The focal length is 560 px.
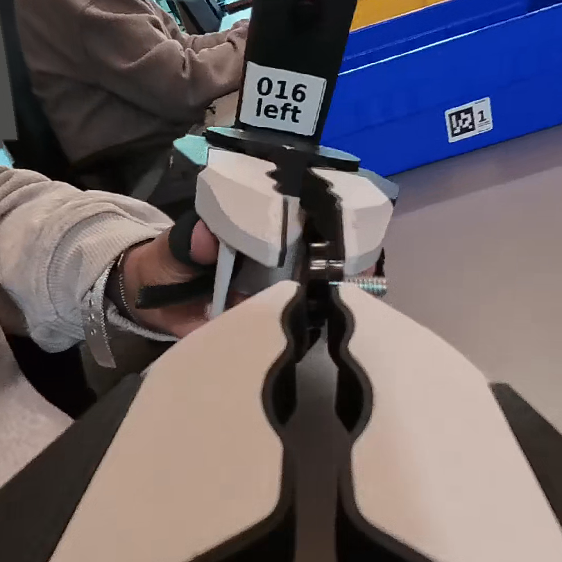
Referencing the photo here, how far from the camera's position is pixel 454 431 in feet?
0.27

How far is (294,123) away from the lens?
11.31 inches

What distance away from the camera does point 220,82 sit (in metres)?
1.06

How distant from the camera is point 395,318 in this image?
114mm

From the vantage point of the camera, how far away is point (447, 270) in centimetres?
36.3

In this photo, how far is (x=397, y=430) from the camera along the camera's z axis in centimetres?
8.4

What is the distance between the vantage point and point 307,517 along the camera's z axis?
9.20 inches

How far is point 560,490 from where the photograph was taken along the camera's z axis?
0.238 feet

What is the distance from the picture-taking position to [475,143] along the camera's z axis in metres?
0.51
